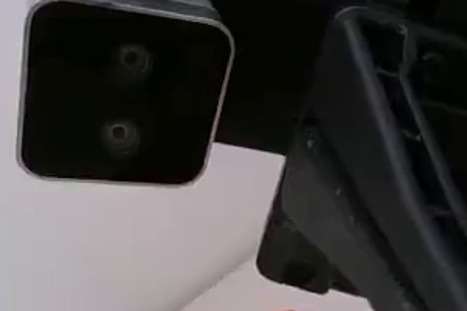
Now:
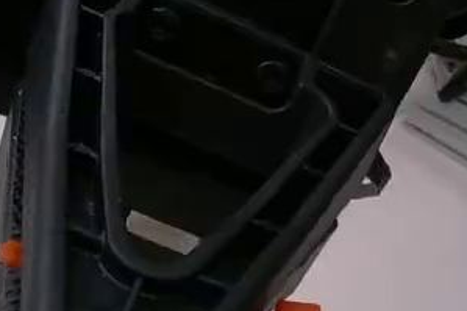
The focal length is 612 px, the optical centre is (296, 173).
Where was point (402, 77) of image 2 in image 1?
moved
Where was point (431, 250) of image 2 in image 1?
out of view
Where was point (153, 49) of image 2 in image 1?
moved
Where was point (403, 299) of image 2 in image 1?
out of view
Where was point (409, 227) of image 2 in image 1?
out of view
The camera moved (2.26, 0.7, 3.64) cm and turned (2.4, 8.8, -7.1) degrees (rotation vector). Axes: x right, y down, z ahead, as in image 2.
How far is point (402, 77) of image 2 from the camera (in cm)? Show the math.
In image 1: it moved, so can't triangulate
Depth ≈ 12.3 cm
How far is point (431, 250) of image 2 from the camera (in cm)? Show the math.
In image 1: out of view, so can't triangulate
Depth ≈ 63.8 cm
